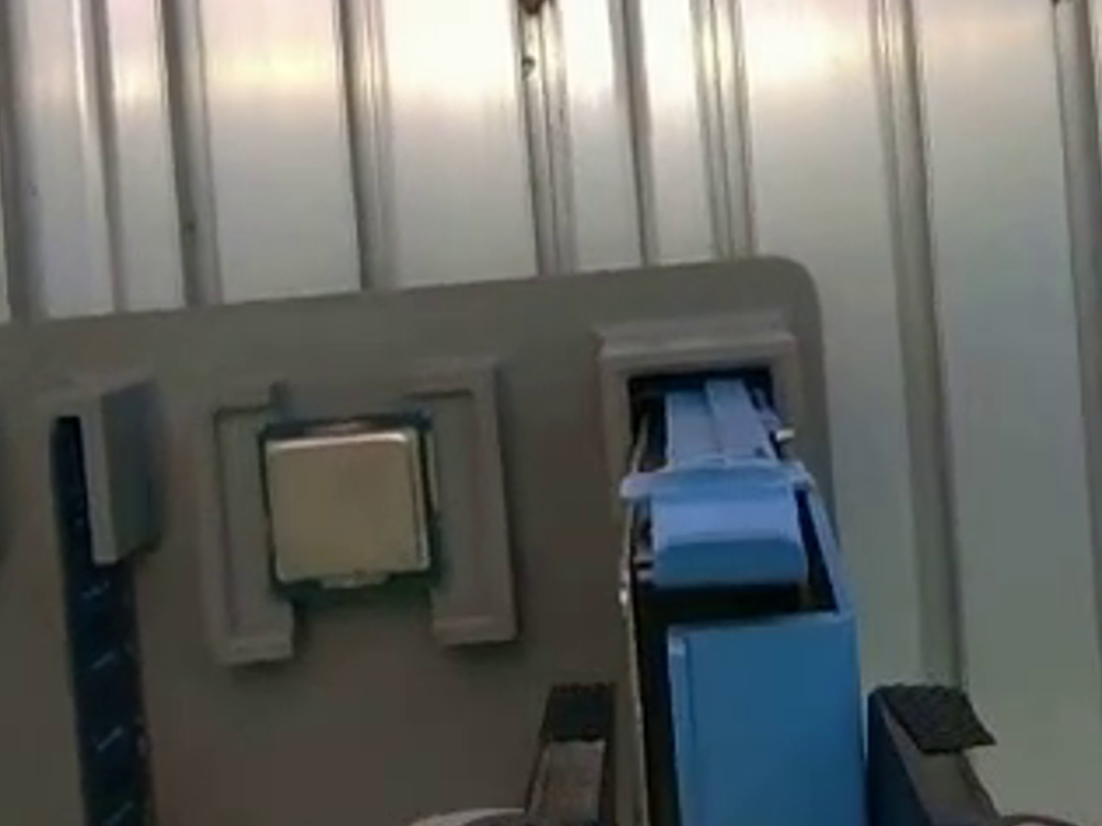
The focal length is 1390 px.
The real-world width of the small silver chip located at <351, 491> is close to 3.3 cm.
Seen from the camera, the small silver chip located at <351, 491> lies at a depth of 29.1 cm.
